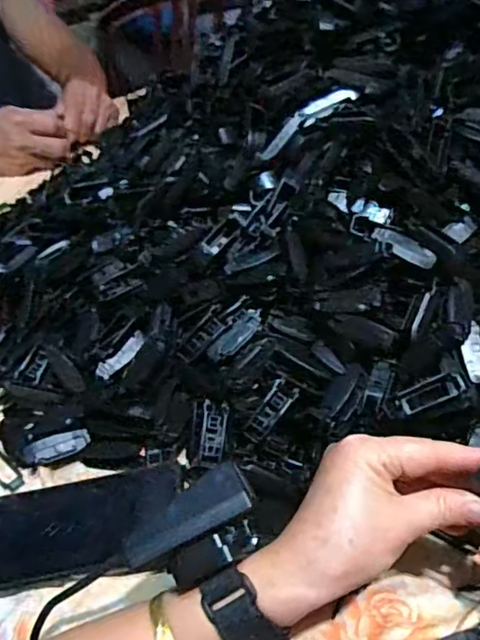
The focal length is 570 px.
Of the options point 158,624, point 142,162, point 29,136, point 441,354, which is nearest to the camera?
point 158,624

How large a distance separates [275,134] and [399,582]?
350 millimetres

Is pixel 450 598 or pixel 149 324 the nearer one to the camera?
pixel 450 598

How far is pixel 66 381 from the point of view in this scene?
46.2 centimetres

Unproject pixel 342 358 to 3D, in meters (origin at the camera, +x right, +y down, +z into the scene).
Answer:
(0.075, 0.029, 0.414)

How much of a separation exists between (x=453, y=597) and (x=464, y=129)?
0.353m

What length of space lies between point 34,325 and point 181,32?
1.325 meters

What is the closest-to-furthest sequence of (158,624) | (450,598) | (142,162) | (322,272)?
(158,624), (450,598), (322,272), (142,162)

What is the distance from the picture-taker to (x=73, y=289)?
512mm

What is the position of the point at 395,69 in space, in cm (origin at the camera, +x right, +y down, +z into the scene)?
(12.7, -19.9, 50.7)

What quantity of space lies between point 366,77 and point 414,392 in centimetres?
27.1

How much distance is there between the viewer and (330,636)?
310mm

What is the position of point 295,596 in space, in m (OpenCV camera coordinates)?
(0.026, 0.131, 0.250)

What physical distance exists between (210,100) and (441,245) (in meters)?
0.242

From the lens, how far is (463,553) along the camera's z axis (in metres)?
0.348

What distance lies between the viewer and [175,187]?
0.512 m

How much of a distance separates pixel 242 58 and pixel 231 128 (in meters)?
0.069

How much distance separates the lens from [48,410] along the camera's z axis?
1.483 feet

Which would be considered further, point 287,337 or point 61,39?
point 61,39

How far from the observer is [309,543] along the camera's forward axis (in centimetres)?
25.6

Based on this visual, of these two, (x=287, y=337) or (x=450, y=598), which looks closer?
(x=450, y=598)

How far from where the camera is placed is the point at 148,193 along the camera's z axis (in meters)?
0.526

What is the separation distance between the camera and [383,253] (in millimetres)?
413
